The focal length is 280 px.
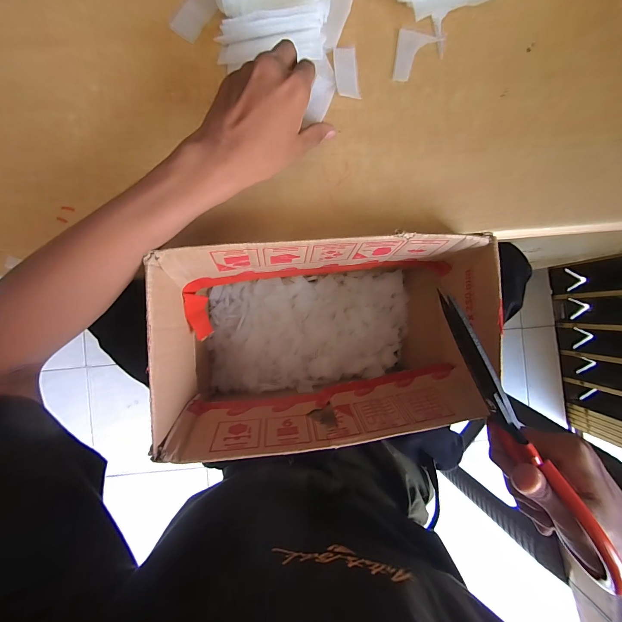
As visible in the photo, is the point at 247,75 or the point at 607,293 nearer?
the point at 247,75

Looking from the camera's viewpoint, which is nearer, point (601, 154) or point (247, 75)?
point (247, 75)

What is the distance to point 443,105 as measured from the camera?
0.981ft

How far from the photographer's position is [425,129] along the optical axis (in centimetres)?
29.8

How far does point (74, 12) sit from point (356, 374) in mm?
537

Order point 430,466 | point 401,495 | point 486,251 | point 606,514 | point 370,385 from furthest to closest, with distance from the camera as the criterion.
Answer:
point 430,466, point 401,495, point 370,385, point 486,251, point 606,514

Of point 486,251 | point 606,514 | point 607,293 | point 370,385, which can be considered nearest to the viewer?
point 606,514

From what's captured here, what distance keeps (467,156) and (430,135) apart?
4.5 centimetres

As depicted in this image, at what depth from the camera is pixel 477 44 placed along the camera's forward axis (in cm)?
29.9

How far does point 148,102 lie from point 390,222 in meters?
0.286

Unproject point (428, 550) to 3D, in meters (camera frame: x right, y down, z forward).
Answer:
(0.137, 0.280, 0.331)

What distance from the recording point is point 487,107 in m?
0.300

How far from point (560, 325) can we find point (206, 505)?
1322 mm

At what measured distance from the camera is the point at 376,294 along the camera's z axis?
44.2cm

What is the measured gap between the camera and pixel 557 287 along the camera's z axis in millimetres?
1070

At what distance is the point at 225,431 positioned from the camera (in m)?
0.261

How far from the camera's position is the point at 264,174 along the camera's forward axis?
24.0cm

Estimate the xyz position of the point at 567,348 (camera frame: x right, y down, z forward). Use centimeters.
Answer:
(97.4, 14.1, 107.8)

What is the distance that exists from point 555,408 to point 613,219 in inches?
41.09

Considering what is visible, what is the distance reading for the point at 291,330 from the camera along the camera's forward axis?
41.5 cm

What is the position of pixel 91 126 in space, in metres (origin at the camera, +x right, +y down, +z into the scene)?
(-0.230, -0.193, 0.298)

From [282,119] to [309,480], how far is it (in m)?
0.374

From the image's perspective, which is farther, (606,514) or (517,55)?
(517,55)
